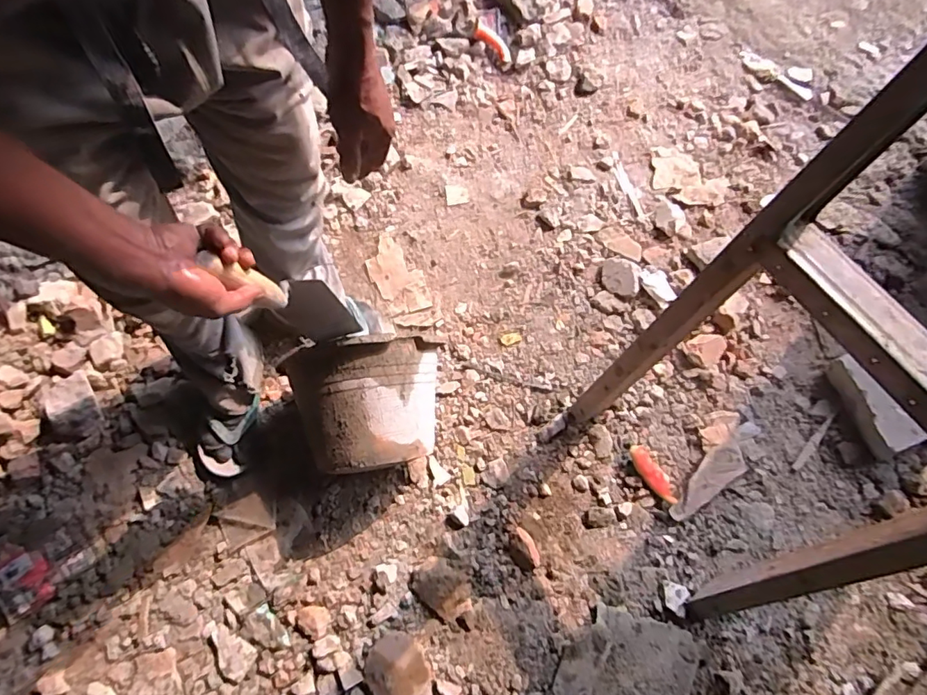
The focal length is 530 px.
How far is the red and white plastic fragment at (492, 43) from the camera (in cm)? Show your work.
Edges: (475, 27), (512, 61)
Real size ≈ 12.5 cm
Size in pixels = sqrt((512 - 475)^2 + (61 - 27)^2) = 50 px
Distance from the camera = focal length * real size / size in pixels = 530 * 12.5 / 50 = 132.5 cm
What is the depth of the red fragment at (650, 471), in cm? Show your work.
Edges: (631, 446), (675, 504)
Real size ≈ 13.3 cm
Size in pixels = sqrt((675 - 631)^2 + (504 - 446)^2) = 73 px
Distance from the camera = focal length * real size / size in pixels = 530 * 13.3 / 73 = 96.6 cm
